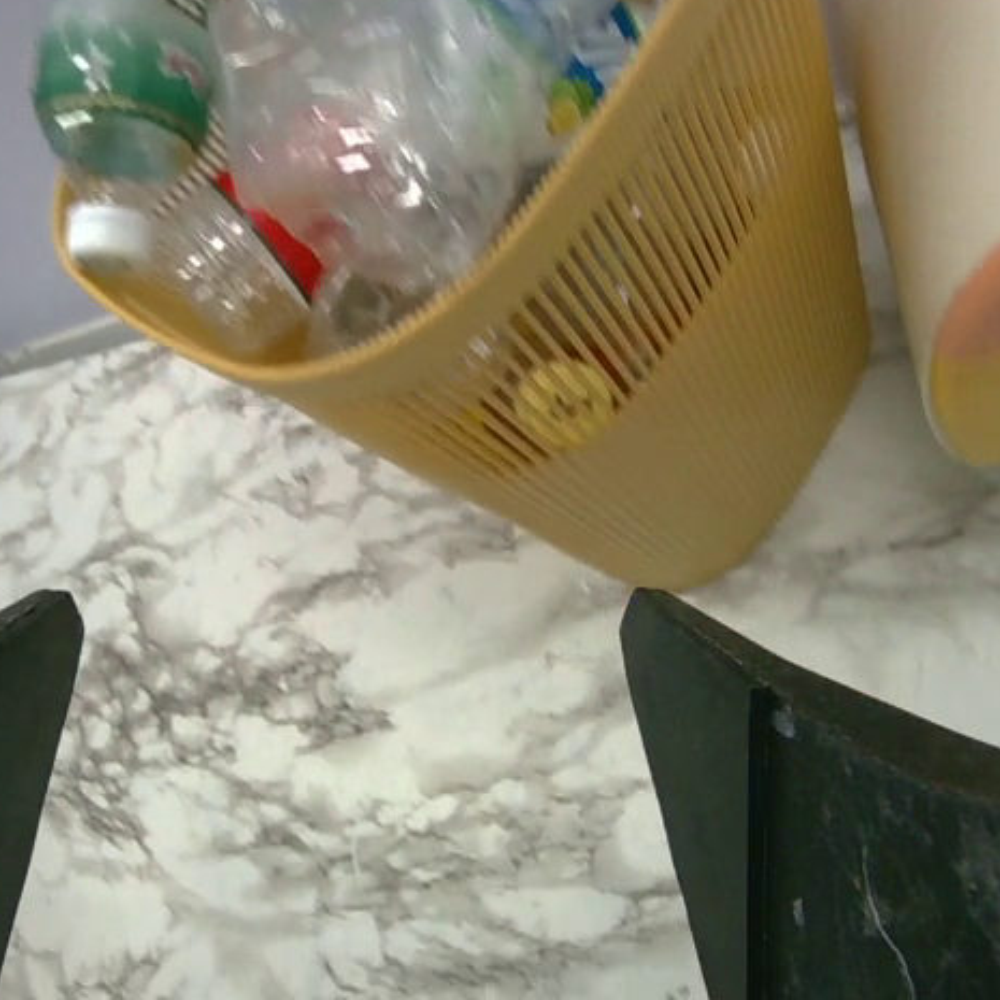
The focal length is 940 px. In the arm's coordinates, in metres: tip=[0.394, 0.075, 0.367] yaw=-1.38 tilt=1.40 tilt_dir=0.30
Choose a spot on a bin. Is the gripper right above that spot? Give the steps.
Bin: at (611, 388)
Where the gripper would land: (811, 841)
Gap right in the image: about 0.006 m, ignoring height (the point only appears left of the landing spot because of the viewpoint)
Gap up in the image: about 0.118 m
Image right, in the arm's axes = (cos(yaw), sin(yaw)) = (cos(-1.38), sin(-1.38)) = (0.190, -0.982)
Image up, in the arm's axes = (-sin(yaw), cos(yaw)) = (0.982, 0.190)
Move = gap right * image right + gap up * image up = 0.006 * (0.190, -0.982) + 0.118 * (0.982, 0.190) = (0.117, 0.017) m
New position = tip + move = (0.394, 0.075) + (0.117, 0.017) = (0.511, 0.092) m
Length of the move = sqrt(0.117^2 + 0.017^2) = 0.118 m
Lined up (within 0.02 m)? 0.118 >= 0.02, so no
